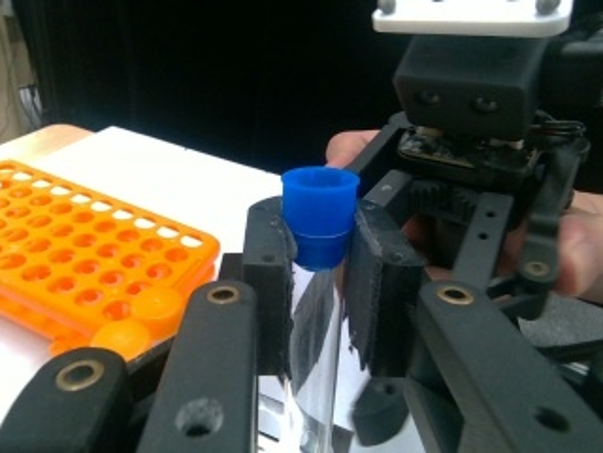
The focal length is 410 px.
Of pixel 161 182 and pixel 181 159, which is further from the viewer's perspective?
pixel 181 159

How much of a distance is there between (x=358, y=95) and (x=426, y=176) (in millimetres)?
903

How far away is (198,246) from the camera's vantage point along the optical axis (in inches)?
12.50

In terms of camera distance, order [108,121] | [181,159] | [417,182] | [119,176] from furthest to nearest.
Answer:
1. [108,121]
2. [181,159]
3. [119,176]
4. [417,182]

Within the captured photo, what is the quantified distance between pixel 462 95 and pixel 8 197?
35.4 cm

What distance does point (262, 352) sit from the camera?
0.276 ft

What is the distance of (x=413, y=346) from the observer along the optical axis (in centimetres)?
8.2

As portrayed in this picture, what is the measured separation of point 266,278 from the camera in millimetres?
80

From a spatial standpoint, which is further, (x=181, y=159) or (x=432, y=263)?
(x=181, y=159)

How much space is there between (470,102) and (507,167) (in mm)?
26

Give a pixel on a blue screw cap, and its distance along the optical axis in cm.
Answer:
(319, 218), 9.7 cm

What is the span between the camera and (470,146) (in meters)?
0.151

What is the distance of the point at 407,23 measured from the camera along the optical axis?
0.127 m

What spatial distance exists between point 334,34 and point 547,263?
95.9cm

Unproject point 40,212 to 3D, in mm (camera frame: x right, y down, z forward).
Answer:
(-212, -11, 316)

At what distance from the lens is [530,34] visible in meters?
0.108

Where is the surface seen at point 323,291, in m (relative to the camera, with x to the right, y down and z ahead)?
(0.005, 0.016, 0.101)

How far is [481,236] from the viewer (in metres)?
0.133
